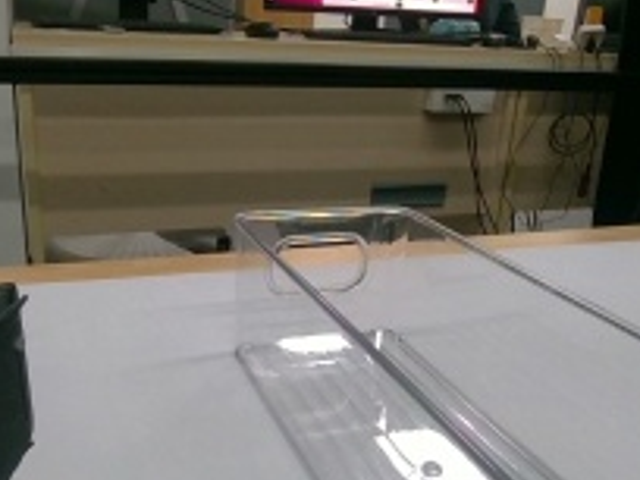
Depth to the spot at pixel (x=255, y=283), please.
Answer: Roughly 335 mm.
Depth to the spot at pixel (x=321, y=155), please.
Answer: Roughly 1611 mm.
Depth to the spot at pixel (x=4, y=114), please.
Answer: Roughly 1294 mm.
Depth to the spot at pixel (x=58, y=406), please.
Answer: Roughly 297 mm.
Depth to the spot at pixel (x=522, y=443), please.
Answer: Roughly 295 mm.
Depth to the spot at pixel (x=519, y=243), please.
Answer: Roughly 663 mm.
